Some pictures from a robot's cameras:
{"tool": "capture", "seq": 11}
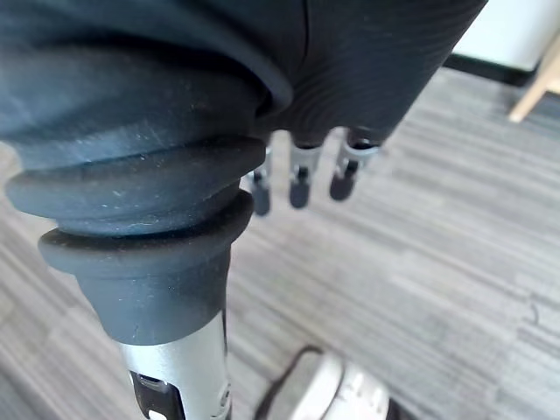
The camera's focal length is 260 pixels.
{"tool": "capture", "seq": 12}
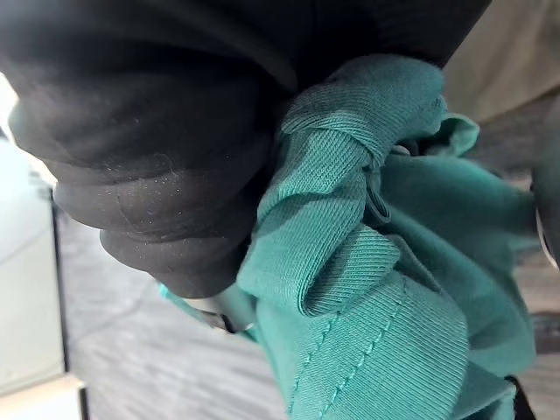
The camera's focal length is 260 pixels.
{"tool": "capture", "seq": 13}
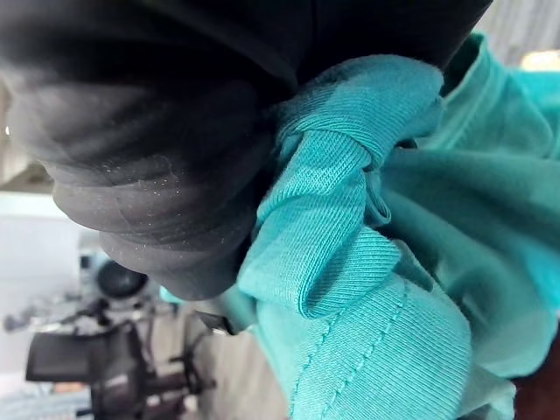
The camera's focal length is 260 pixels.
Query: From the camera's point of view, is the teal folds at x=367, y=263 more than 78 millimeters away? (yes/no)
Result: no
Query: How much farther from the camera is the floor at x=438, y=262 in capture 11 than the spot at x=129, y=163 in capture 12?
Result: 489 millimeters
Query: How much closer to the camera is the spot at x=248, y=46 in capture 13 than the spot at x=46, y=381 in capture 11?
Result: 479 millimeters
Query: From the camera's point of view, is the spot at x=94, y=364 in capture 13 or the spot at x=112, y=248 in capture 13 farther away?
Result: the spot at x=94, y=364 in capture 13
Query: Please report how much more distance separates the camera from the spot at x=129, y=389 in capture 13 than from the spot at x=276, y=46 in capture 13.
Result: approx. 1308 millimeters
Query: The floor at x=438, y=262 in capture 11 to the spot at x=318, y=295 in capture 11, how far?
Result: approx. 256 millimeters
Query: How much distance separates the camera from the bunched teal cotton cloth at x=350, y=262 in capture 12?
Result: approx. 57 millimeters
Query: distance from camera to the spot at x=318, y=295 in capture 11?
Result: approx. 546 millimeters
